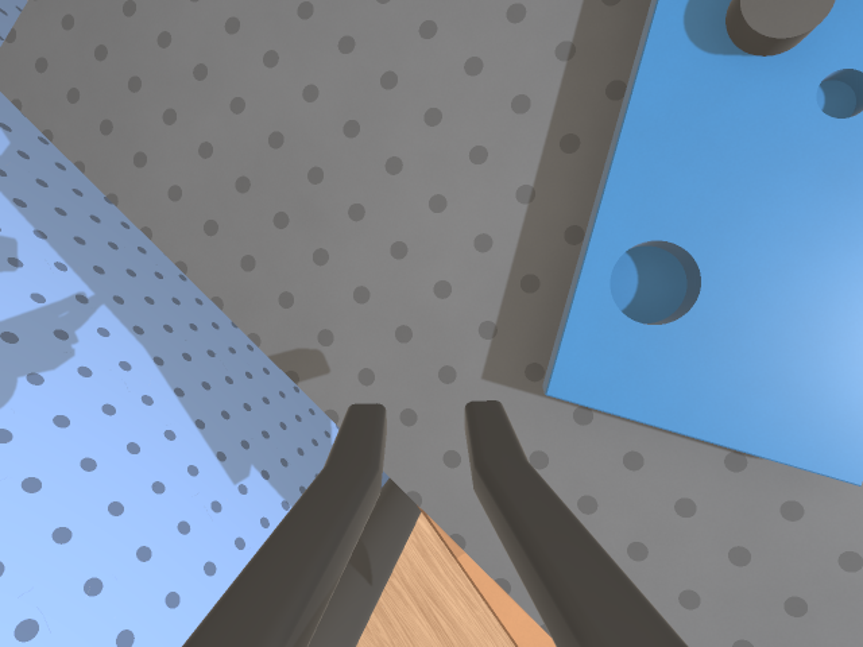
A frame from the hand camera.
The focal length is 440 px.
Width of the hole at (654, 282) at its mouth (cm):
3
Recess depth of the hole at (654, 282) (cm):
1
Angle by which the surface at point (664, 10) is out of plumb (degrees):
89
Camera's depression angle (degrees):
78
